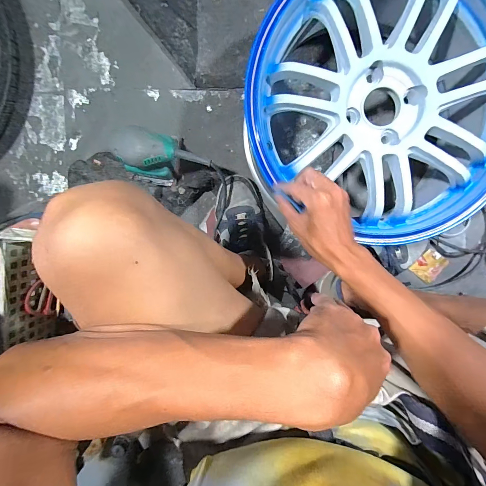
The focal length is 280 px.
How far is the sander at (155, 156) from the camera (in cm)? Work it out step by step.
Endpoints: (108, 144), (179, 165)
Physical size ~ 15.1 cm
Apparent size = sqrt((179 - 108)**2 + (165 - 144)**2) = 74 px
Depth = focal length * physical size / apparent size = 280 * 15.1 / 74 = 57.1 cm
